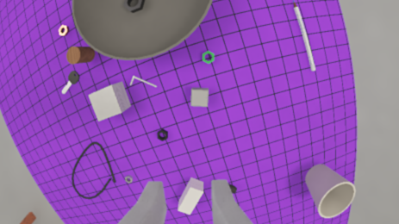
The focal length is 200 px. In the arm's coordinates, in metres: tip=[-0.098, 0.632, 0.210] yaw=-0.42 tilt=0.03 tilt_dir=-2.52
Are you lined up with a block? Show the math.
Block: pixel (199, 97)
Spot straight below the gripper: (196, 112)
Offset right in the image: about 0.005 m
Offset up in the image: about 0.028 m
Image right, in the arm's axes = (cos(yaw), sin(yaw)) = (cos(-0.42), sin(-0.42)) = (0.913, -0.408)
Image up, in the arm's axes = (-sin(yaw), cos(yaw)) = (0.408, 0.913)
Move = offset right * image right + offset up * image up = 0.005 * (0.913, -0.408) + 0.028 * (0.408, 0.913) = (0.016, 0.024) m
Target = tip + move = (-0.098, 0.632) + (0.016, 0.024) = (-0.082, 0.656) m
Length of the move = sqrt(0.016^2 + 0.024^2) = 0.029 m
Lined up (within 0.02 m)? 0.029 >= 0.02, so no
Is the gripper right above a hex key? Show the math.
Hex key: pixel (142, 80)
Spot straight below the gripper: (196, 112)
Offset right in the image: about -0.079 m
Offset up in the image: about 0.051 m
Image right, in the arm's axes = (cos(yaw), sin(yaw)) = (cos(-0.42), sin(-0.42)) = (0.913, -0.408)
Image up, in the arm's axes = (-sin(yaw), cos(yaw)) = (0.408, 0.913)
Move = offset right * image right + offset up * image up = -0.079 * (0.913, -0.408) + 0.051 * (0.408, 0.913) = (-0.051, 0.079) m
Target = tip + move = (-0.098, 0.632) + (-0.051, 0.079) = (-0.149, 0.711) m
Length of the move = sqrt((-0.051)^2 + 0.079^2) = 0.094 m
Lined up (within 0.02 m)? 0.094 >= 0.02, so no
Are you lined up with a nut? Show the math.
Nut: pixel (162, 138)
Spot straight below the gripper: (196, 112)
Offset right in the image: about -0.056 m
Offset up in the image: about -0.039 m
Image right, in the arm's axes = (cos(yaw), sin(yaw)) = (cos(-0.42), sin(-0.42)) = (0.913, -0.408)
Image up, in the arm's axes = (-sin(yaw), cos(yaw)) = (0.408, 0.913)
Move = offset right * image right + offset up * image up = -0.056 * (0.913, -0.408) + (-0.039) * (0.408, 0.913) = (-0.067, -0.013) m
Target = tip + move = (-0.098, 0.632) + (-0.067, -0.013) = (-0.165, 0.619) m
Length of the move = sqrt((-0.067)^2 + (-0.013)^2) = 0.068 m
Lined up (within 0.02 m)? 0.068 >= 0.02, so no
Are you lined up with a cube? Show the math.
Cube: pixel (110, 101)
Spot straight below the gripper: (196, 112)
Offset right in the image: about -0.117 m
Offset up in the image: about 0.031 m
Image right, in the arm's axes = (cos(yaw), sin(yaw)) = (cos(-0.42), sin(-0.42)) = (0.913, -0.408)
Image up, in the arm's axes = (-sin(yaw), cos(yaw)) = (0.408, 0.913)
Move = offset right * image right + offset up * image up = -0.117 * (0.913, -0.408) + 0.031 * (0.408, 0.913) = (-0.094, 0.076) m
Target = tip + move = (-0.098, 0.632) + (-0.094, 0.076) = (-0.192, 0.708) m
Length of the move = sqrt((-0.094)^2 + 0.076^2) = 0.121 m
Lined up (within 0.02 m)? 0.121 >= 0.02, so no
